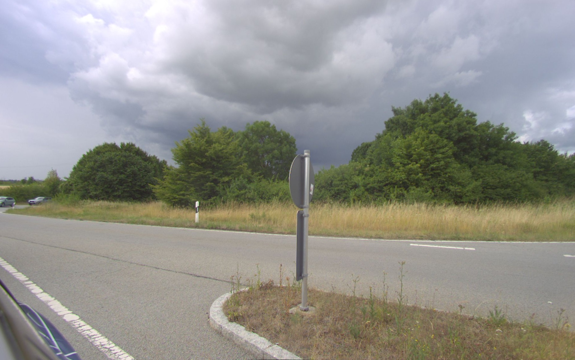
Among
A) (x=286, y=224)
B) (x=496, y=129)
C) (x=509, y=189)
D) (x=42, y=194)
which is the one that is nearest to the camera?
(x=286, y=224)

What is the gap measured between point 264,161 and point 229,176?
5.06 metres

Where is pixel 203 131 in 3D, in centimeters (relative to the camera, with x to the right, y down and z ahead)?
(-600, -345, 2240)

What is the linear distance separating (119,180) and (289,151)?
63.5 ft

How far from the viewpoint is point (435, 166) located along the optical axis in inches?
867

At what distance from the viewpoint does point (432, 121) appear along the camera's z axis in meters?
25.2

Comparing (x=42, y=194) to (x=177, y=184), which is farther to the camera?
(x=42, y=194)

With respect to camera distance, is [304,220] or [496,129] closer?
[304,220]

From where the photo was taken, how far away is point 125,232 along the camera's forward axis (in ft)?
36.0

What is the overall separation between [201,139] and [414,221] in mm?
16202

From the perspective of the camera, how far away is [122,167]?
1365 inches

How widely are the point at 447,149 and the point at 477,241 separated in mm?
16124

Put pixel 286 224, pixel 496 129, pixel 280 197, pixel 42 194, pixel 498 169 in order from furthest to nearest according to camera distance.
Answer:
pixel 42 194
pixel 496 129
pixel 498 169
pixel 280 197
pixel 286 224

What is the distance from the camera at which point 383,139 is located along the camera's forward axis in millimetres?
24134

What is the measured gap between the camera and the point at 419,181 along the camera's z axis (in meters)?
22.2

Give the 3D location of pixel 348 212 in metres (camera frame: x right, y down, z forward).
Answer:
(3.34, 1.70, 15.38)

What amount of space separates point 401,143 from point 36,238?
78.2 ft

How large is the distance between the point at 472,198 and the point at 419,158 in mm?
4469

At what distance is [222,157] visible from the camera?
864 inches

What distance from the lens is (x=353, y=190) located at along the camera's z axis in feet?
74.5

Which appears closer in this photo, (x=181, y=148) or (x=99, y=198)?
(x=181, y=148)

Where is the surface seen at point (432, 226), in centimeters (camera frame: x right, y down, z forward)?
(595, 185, 1189)

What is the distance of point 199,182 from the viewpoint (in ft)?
72.4
